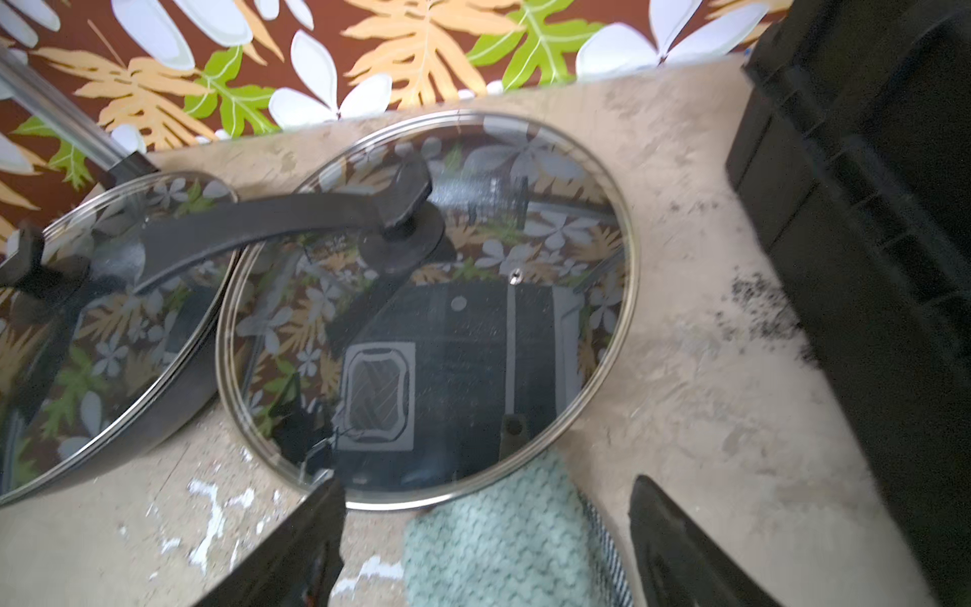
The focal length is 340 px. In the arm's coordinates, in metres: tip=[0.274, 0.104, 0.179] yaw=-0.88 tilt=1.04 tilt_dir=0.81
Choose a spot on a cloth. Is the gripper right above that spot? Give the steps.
Cloth: at (499, 541)
Going straight down, the gripper lands at: (529, 518)
Gap right in the image ≈ -0.019 m
Gap up in the image ≈ -0.012 m
Image right, in the arm's axes = (cos(yaw), sin(yaw)) = (cos(-0.88), sin(-0.88)) = (0.637, -0.771)
Image up, in the arm's axes = (-sin(yaw), cos(yaw)) = (0.771, 0.637)
Move = gap right × image right + gap up × image up = -0.019 × (0.637, -0.771) + (-0.012) × (0.771, 0.637) = (-0.021, 0.007) m
Target = tip + move = (0.274, 0.104) + (-0.021, 0.007) = (0.253, 0.111) m
Distance to move = √((-0.021)² + 0.007²) = 0.022 m
Lined up (within 0.02 m)? 0.022 ≥ 0.02, so no
